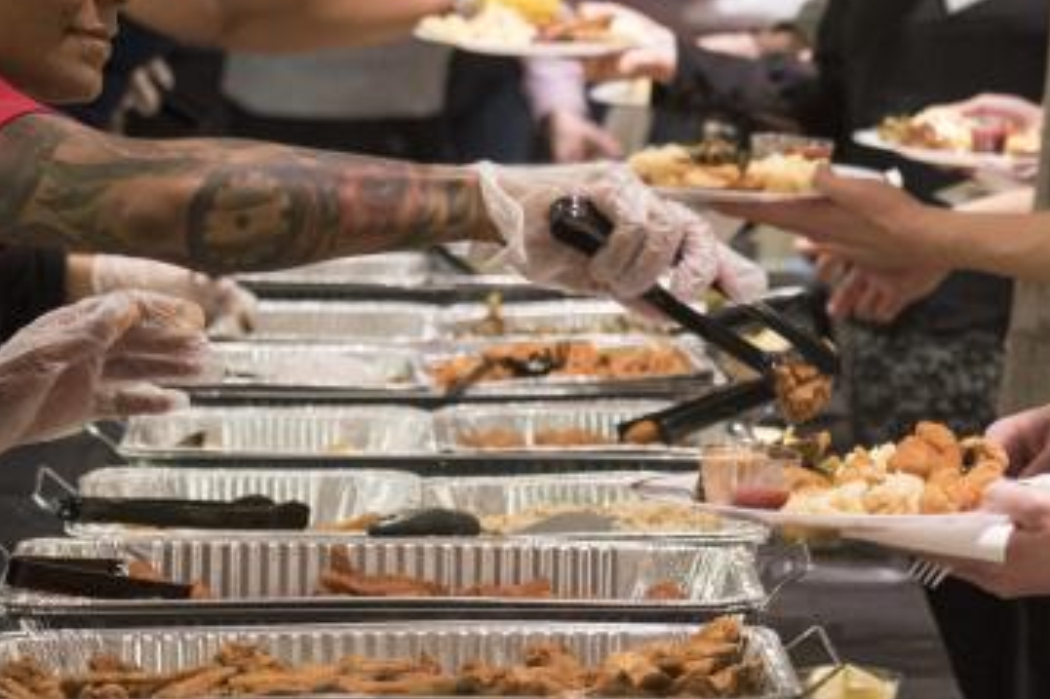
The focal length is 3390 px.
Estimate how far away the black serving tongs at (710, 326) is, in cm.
300.6
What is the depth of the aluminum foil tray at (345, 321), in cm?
405.1
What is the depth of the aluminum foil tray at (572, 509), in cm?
310.9
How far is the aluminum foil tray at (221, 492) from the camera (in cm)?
313.3
